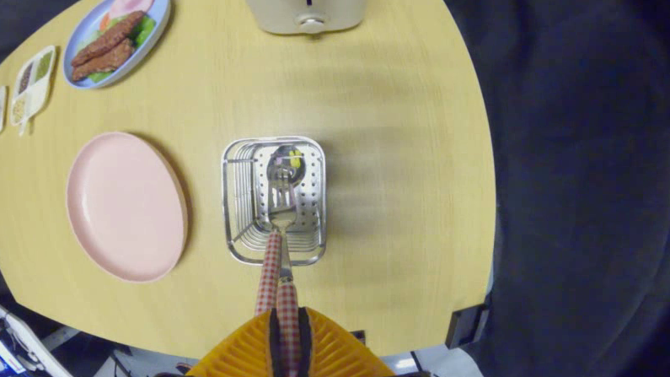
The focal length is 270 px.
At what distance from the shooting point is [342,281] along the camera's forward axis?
11.30 inches

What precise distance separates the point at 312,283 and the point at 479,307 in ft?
0.786

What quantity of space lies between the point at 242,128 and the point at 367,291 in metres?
0.251

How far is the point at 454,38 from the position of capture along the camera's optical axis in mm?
285

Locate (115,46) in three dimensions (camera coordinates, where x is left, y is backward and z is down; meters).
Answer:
(0.272, -0.212, -0.217)

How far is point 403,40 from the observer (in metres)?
0.280

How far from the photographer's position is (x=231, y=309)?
0.934 feet

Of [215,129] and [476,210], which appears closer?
[215,129]

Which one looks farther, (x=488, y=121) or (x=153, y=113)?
(x=488, y=121)

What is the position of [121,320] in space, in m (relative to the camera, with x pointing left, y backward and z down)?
(0.329, -0.277, 0.245)

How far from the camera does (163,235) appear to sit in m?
0.268

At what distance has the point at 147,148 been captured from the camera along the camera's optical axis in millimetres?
245

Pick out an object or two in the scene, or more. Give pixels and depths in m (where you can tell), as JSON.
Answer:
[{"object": "holder", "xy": [238, 196]}, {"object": "pink plate", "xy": [126, 206], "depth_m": 0.262}, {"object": "spoon", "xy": [286, 162], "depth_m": 0.260}, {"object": "fork", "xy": [281, 217]}]

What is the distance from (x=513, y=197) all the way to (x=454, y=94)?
0.554 feet

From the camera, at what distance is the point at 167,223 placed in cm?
26.8

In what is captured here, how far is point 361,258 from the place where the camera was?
0.287 m

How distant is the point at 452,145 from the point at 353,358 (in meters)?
0.278
